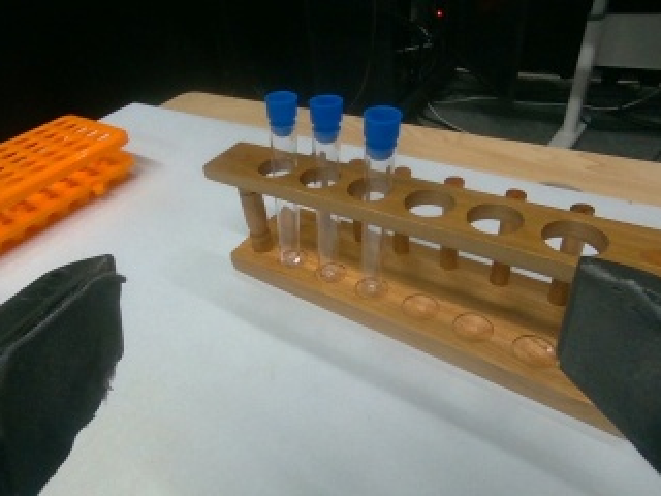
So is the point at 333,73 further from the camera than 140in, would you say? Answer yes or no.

No.

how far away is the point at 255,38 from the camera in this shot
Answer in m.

1.531m.

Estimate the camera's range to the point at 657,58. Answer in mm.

1383mm.

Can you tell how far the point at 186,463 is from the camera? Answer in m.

0.212m.

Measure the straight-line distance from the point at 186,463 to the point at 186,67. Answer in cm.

150.0cm.

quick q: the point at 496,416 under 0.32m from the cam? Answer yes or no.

Yes.

